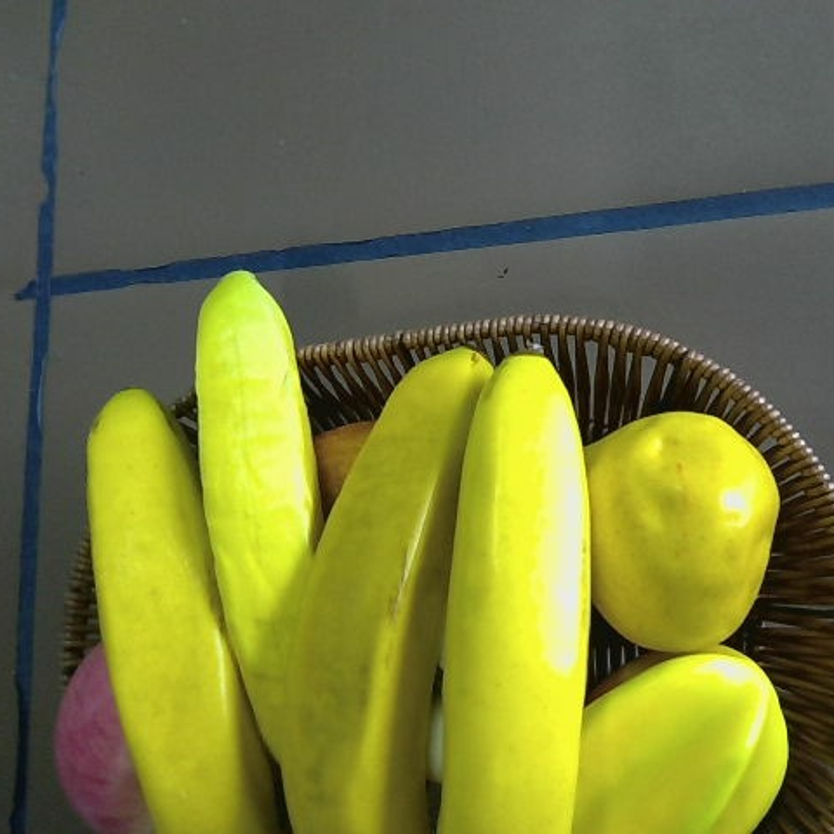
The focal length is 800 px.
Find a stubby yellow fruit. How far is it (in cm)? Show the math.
Position in the image: (685, 499)
Edge pixels: (679, 411), (691, 651)
Size in the image = √((691 − 679)² + (651 − 411)²) = 240 px
Actual size ≈ 7.5 cm
Distance = focal length × actual size ÷ size in the image = 800 × 7.5 ÷ 240 = 25.0 cm
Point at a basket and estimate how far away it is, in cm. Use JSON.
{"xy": [812, 633], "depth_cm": 27.7}
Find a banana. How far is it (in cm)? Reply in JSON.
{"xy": [202, 765], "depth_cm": 24.0}
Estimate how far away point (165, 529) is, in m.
0.266
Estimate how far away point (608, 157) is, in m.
0.339
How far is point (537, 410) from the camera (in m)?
0.243
